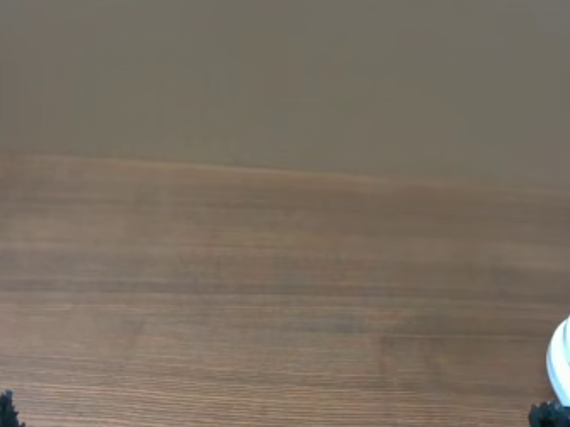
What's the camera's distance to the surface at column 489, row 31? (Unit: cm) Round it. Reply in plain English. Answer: Measured from the camera, the surface at column 489, row 31 is 55 centimetres away.
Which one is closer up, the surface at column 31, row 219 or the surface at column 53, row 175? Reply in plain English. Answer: Looking at the surface at column 31, row 219 and the surface at column 53, row 175, the camera sits closer to the surface at column 31, row 219.
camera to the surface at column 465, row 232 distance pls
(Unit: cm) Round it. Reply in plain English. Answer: The surface at column 465, row 232 has a depth from the camera of 52 centimetres.
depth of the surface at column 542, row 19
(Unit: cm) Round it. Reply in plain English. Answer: The scene depth at the surface at column 542, row 19 is 55 centimetres.
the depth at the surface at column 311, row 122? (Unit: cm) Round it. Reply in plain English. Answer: The surface at column 311, row 122 is at a depth of 60 centimetres.
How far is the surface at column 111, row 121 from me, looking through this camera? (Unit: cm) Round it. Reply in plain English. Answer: The camera sees the surface at column 111, row 121 at a depth of 60 centimetres.
